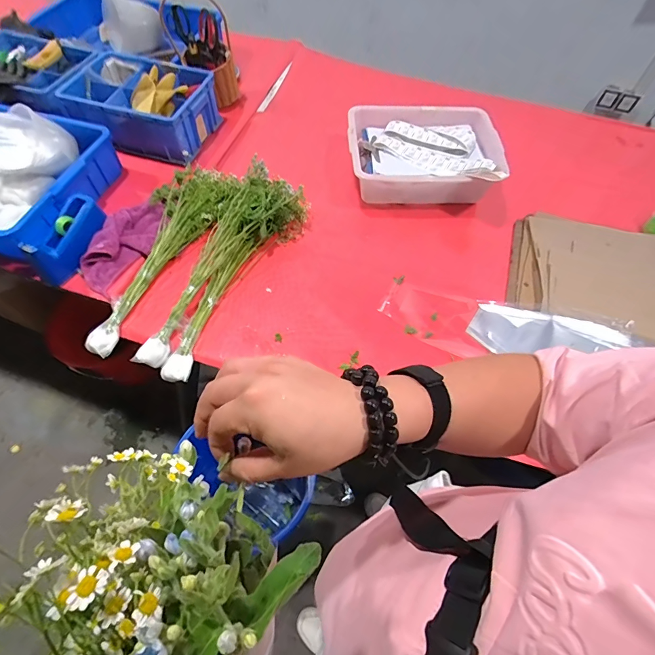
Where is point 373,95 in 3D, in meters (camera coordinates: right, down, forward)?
(0.151, -0.752, 1.240)

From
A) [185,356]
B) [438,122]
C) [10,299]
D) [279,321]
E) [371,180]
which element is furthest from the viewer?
[10,299]

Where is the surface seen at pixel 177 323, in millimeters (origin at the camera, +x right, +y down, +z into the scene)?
(-325, -8, 826)

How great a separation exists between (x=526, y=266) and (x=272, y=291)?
2.076 ft

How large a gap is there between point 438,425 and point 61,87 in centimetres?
130.5

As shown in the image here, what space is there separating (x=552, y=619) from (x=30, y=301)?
1846 millimetres

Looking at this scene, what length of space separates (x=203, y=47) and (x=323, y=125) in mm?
401

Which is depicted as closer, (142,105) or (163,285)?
(163,285)

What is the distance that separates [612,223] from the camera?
1272 mm

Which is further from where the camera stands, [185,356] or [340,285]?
[340,285]

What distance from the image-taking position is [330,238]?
104.0 cm

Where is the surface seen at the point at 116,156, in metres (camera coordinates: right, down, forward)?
(-0.576, -0.467, 1.042)

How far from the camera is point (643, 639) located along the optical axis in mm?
169

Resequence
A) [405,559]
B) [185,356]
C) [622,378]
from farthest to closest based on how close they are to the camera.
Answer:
[185,356] → [405,559] → [622,378]

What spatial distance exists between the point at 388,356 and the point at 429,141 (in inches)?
25.61

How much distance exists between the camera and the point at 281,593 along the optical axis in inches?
7.76

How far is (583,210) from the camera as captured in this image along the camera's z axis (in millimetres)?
1218

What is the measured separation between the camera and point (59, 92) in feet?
3.366

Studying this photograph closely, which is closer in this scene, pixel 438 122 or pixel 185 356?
pixel 185 356

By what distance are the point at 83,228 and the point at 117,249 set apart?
0.287 feet

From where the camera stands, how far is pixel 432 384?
311mm

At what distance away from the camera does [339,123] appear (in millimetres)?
1133

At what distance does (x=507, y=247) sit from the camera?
1060mm
